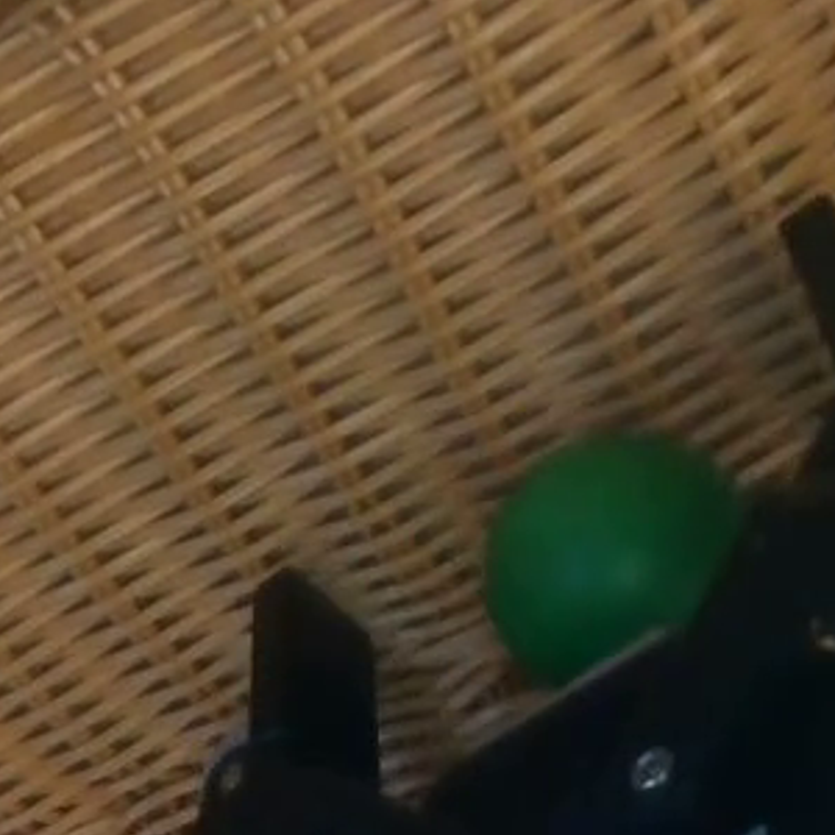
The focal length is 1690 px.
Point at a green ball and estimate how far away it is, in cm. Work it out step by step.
Position in the image: (605, 552)
Edges: (487, 604), (727, 480)
Size in pixels = sqrt((727 - 487)^2 + (604 - 480)^2) = 270 px
True size: about 4.2 cm
Distance from the camera = focal length * true size / size in pixels = 1690 * 4.2 / 270 = 26.3 cm
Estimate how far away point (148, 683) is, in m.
0.310
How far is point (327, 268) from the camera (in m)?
0.264
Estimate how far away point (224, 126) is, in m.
0.252
